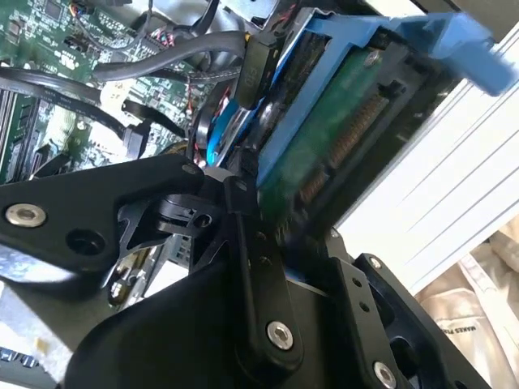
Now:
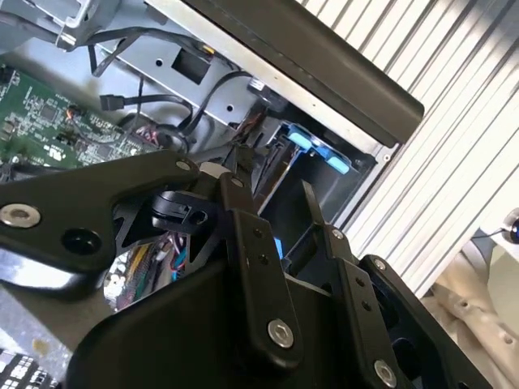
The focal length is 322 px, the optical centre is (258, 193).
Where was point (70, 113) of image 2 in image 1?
[72, 9]
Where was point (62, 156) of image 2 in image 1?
[75, 64]
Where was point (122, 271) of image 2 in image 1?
hidden
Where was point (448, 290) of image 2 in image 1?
[508, 239]
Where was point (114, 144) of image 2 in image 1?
[128, 50]
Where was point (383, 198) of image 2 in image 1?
[448, 128]
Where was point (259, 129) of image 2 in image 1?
[291, 26]
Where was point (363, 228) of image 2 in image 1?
[417, 163]
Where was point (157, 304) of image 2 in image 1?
on the gripper
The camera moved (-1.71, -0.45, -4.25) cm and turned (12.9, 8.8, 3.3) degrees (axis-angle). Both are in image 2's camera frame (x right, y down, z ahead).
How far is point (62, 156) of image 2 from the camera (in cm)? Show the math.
Match in image 1: (75, 64)
Lens distortion: small
With the camera's turn undone = (75, 64) rotated by (-12.9, -8.8, -3.3) degrees = (11, 146)
Shift in x = 11 - 62 = -51 px
Pixels from centre = 11 - 258 = -247 px
Depth = (focal length · move right - pixels from centre · move ahead) / shift = (322 · (-1.71) - (-247) · (-4.25)) / (-51) = (-550.62 - 1049.75) / (-51) = -1600.37 / (-51) = 31.4 cm
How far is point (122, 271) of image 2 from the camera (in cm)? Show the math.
Match in image 1: hidden, so can't triangulate
Depth by eye ≈ 28.6 cm
